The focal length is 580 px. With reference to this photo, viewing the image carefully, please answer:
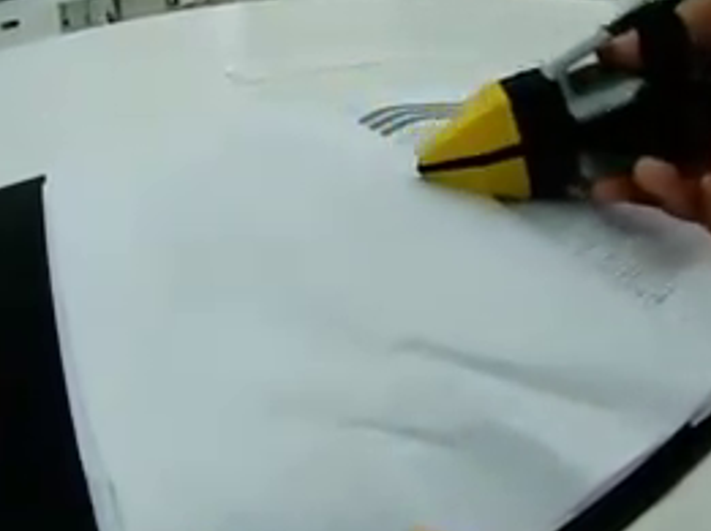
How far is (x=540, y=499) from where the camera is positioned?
12.7 cm

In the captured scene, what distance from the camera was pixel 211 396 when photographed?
0.160m

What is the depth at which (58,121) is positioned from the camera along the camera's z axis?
1.325 feet

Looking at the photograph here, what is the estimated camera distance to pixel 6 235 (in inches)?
9.76

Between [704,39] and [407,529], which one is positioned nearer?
[407,529]

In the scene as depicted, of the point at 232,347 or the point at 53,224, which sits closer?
the point at 232,347

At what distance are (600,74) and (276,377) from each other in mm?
177

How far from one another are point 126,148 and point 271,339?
0.725 ft

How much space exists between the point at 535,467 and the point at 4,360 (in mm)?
175

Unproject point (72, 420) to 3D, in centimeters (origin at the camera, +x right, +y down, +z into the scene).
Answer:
(-8.4, 4.6, 15.2)

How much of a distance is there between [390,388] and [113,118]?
33.8 centimetres

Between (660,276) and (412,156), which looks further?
(412,156)

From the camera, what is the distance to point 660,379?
0.514 feet

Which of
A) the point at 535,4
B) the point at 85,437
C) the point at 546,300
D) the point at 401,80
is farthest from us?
the point at 535,4

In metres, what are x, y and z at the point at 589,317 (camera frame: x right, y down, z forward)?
(0.080, 0.017, 0.183)

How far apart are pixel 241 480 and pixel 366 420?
3.8cm

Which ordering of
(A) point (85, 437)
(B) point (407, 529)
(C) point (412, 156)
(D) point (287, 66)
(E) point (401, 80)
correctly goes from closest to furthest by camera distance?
1. (B) point (407, 529)
2. (A) point (85, 437)
3. (C) point (412, 156)
4. (E) point (401, 80)
5. (D) point (287, 66)

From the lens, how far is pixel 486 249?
0.723 ft

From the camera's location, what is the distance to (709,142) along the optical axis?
206 mm

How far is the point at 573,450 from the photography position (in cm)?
13.9

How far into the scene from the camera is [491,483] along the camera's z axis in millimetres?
133

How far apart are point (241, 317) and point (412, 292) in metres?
0.060

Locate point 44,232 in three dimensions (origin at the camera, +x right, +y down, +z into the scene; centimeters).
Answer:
(-15.0, -1.7, 24.9)
